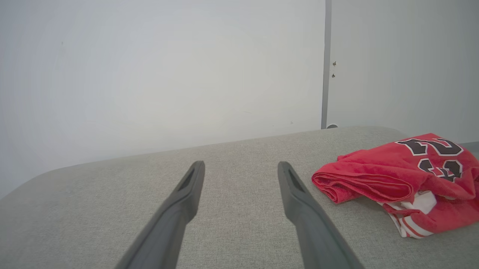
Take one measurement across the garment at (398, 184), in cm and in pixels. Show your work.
Real span ≈ 13.2 cm
Opposite edges: (388, 143), (412, 237)
Span in pixels = √((412 - 388)² + (237 - 143)²) = 97 px
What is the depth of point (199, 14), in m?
0.49
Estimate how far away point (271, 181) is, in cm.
31.1
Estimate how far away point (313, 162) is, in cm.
33.9
